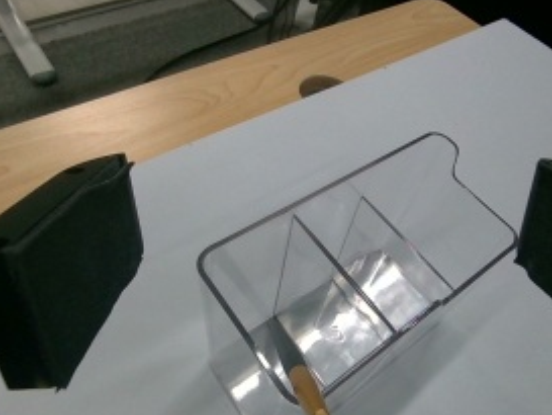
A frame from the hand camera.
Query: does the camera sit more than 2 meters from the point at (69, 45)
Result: No
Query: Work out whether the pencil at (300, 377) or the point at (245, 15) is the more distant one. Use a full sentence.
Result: Between the pencil at (300, 377) and the point at (245, 15), the object deeper in the scene is the point at (245, 15).
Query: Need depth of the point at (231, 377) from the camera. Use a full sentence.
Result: The distance between the lens and the point at (231, 377) is 0.191 meters.
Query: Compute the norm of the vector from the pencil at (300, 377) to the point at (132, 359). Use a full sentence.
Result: A straight line from the pencil at (300, 377) to the point at (132, 359) would be 0.132 meters long.
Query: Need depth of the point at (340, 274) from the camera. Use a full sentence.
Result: Seen from the camera, the point at (340, 274) lies at a depth of 0.161 meters.
